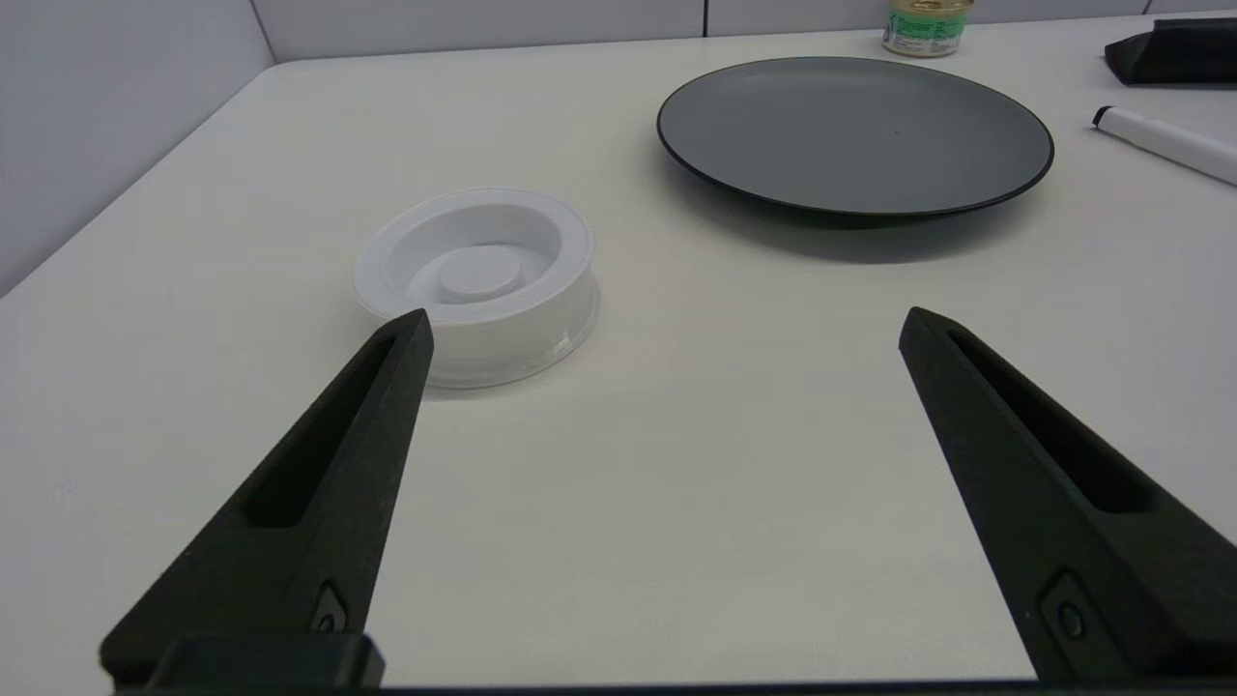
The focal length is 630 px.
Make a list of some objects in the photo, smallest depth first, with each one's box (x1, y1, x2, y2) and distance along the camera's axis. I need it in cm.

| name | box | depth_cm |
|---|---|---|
| black plastic object | [101, 310, 433, 689] | 7.0 |
| black plastic object | [900, 308, 1237, 682] | 7.0 |
| white round plastic container | [353, 188, 598, 388] | 27.5 |
| white marker | [1093, 106, 1237, 186] | 36.0 |
| gray plate | [658, 57, 1053, 217] | 39.7 |
| black plastic object | [1105, 17, 1237, 85] | 43.2 |

